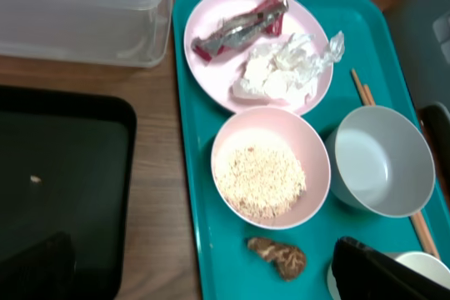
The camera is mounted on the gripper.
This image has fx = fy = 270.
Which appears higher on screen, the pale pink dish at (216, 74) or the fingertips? The pale pink dish at (216, 74).
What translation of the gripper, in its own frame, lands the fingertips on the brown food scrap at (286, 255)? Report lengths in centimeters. Right: 7.8 cm / down: 13.0 cm / forward: 11.6 cm.
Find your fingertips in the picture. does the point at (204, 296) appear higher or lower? Lower.
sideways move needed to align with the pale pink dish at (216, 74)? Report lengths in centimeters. Right: 1.4 cm.
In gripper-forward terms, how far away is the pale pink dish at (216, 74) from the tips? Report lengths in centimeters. Roughly 25.8 cm.
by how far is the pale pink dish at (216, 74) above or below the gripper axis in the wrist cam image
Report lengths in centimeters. Up: 1.2 cm.
